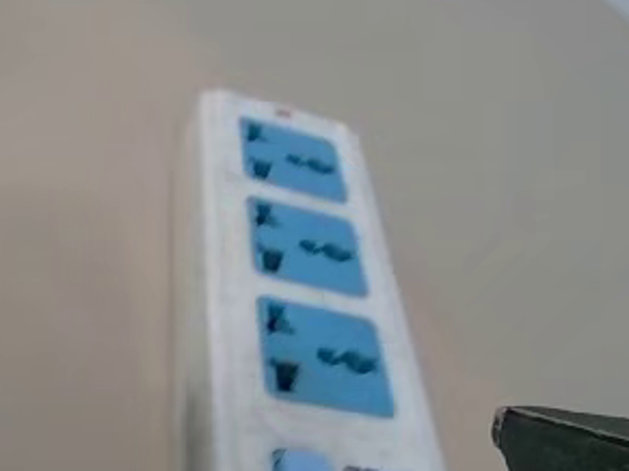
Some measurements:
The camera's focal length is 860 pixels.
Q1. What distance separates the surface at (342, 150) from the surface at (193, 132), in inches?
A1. 1.9 inches

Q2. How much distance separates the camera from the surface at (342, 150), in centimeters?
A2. 28.1 centimeters

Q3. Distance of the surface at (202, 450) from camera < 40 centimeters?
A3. yes

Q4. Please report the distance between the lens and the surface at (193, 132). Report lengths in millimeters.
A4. 269 millimeters

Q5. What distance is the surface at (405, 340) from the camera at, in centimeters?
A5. 22.2 centimeters

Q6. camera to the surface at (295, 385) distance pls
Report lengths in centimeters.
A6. 19.2 centimeters

